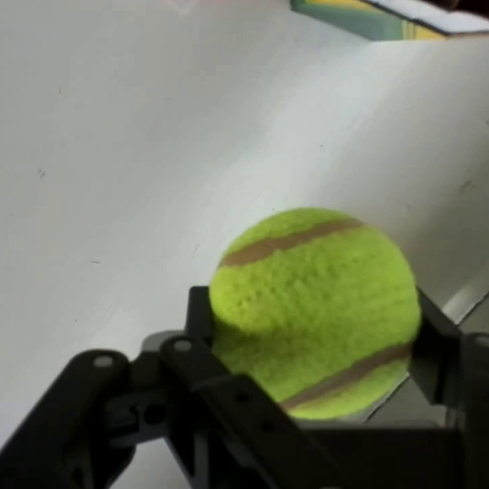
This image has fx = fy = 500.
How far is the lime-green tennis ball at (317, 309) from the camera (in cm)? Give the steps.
Actual span ≈ 6.4 cm
Opposite edges: (230, 244), (404, 375)
Span in pixels = √((404 − 230)² + (375 − 244)²) = 218 px
Depth = focal length × actual span ÷ span in pixels = 500 × 6.4 ÷ 218 = 14.7 cm
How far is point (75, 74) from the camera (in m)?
0.290
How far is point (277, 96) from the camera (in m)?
0.305
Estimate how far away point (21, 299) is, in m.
0.342
